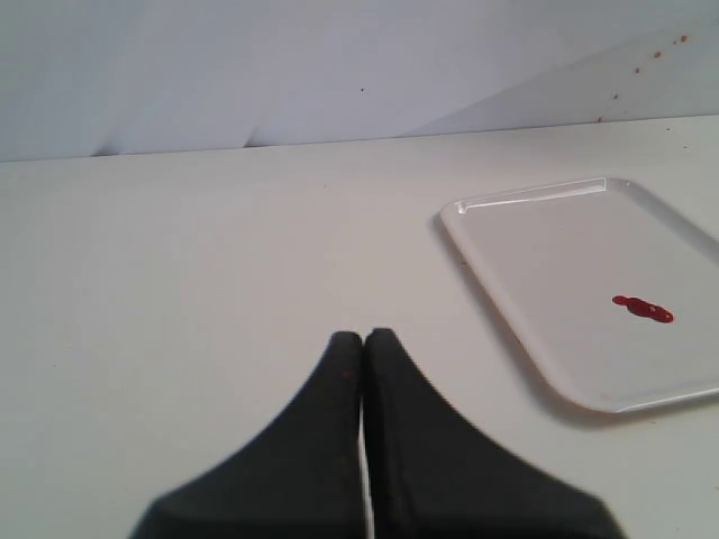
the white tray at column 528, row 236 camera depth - 0.458 m
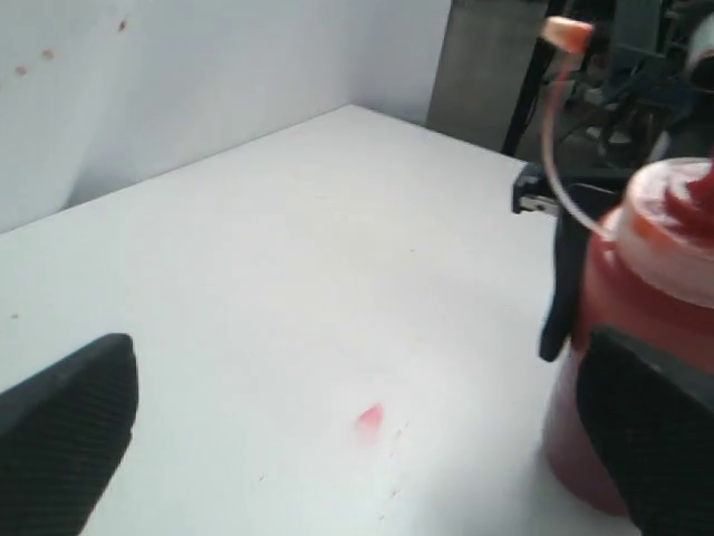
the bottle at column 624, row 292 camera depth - 0.200 m
